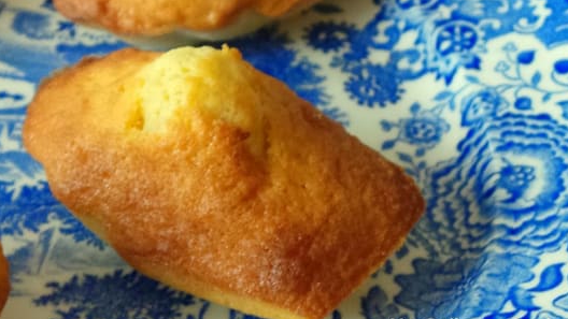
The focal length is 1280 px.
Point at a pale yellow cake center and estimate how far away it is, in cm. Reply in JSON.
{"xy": [201, 91], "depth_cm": 22.2}
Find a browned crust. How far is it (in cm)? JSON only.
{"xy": [223, 194], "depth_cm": 22.2}
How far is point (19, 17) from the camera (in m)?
0.280
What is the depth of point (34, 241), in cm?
24.4
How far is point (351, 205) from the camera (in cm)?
22.6
